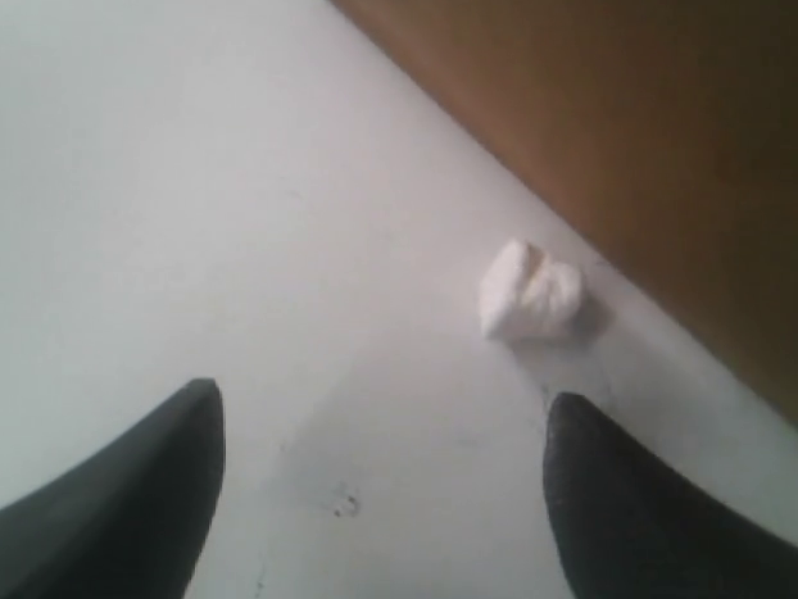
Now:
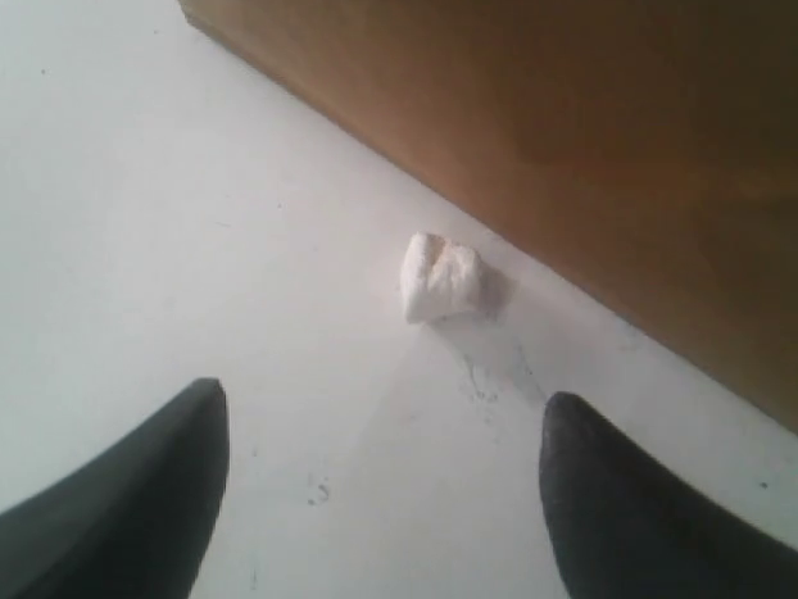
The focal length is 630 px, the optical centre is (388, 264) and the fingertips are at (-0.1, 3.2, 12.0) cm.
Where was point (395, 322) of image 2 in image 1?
[467, 335]
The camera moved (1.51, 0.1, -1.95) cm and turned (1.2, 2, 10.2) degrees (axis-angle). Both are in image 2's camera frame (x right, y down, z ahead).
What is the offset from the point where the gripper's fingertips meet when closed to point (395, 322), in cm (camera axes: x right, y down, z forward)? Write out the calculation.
In image 1: (467, 335)
Lens distortion: small
Corrected for the turn = (467, 335) rotated by (-1.2, -2, -10.2) degrees = (457, 335)
Parallax in x = 457 - 395 = 62 px
Pixels from centre = 457 - 388 = 69 px
Depth = (focal length × move right - pixels from centre × move ahead) / parallax = (630 × 1.51 - 69 × (-1.95)) / 62 = (951.3 - (-134.55)) / 62 = 1085.85 / 62 = 17.5 cm
Right of the camera = (x - centre x) × depth / focal length = (395 - 388) × 17.5 / 630 = 0.2 cm
Down from the camera = (y - centre y) × depth / focal length = (322 - 264) × 17.5 / 630 = 1.6 cm
Offset = (right, down, depth) - fingertips = (0.2, 1.6, 17.5) - (-0.1, 3.2, 12.0) = (0.3, -1.6, 5.5) cm
Would the fingertips close on that exact spot? no
